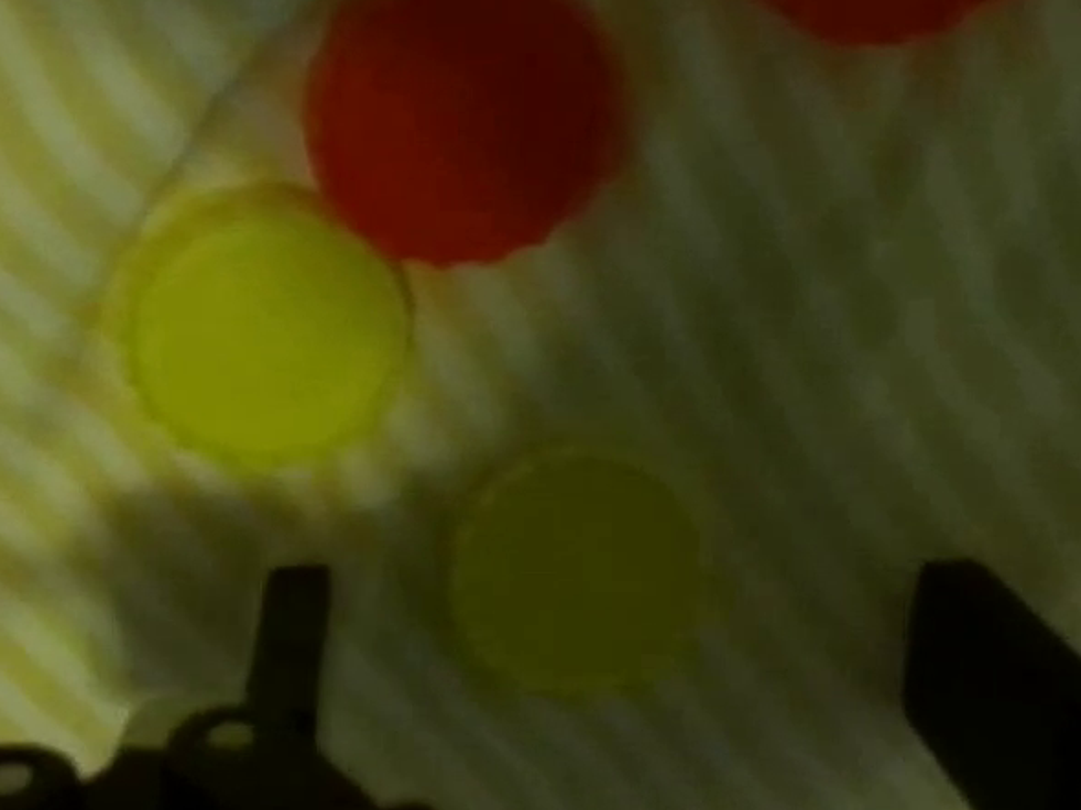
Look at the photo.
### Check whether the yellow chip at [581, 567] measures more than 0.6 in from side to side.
yes

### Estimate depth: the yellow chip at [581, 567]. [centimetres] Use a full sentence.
The yellow chip at [581, 567] appears at a camera distance of 15.8 cm.

